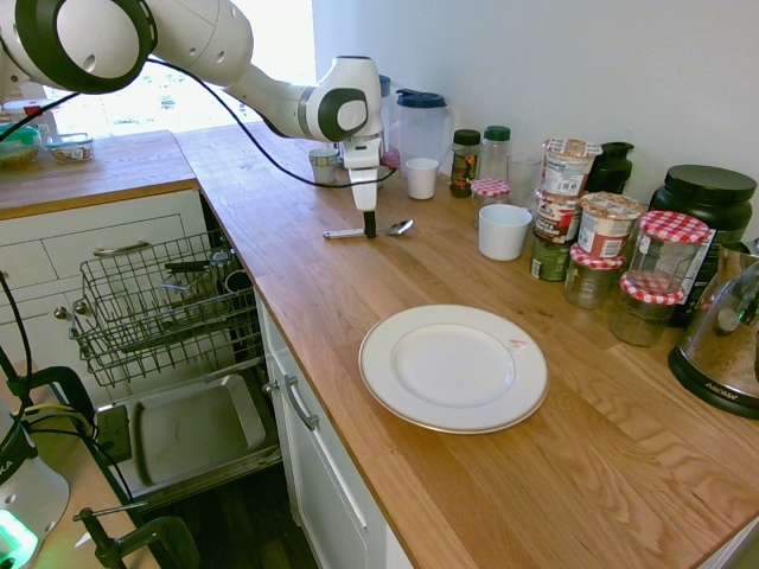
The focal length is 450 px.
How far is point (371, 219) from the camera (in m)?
0.93
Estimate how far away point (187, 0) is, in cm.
50.0
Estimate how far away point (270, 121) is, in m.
0.79
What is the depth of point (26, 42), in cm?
39.3
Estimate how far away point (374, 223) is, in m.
0.93
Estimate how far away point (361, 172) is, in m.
0.82
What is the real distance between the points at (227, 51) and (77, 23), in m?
0.19
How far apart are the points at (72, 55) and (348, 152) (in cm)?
47.3
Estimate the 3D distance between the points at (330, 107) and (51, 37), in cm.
39.9
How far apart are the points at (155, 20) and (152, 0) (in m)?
0.02
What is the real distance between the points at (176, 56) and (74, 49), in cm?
15.8
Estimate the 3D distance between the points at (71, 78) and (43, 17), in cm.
4.9
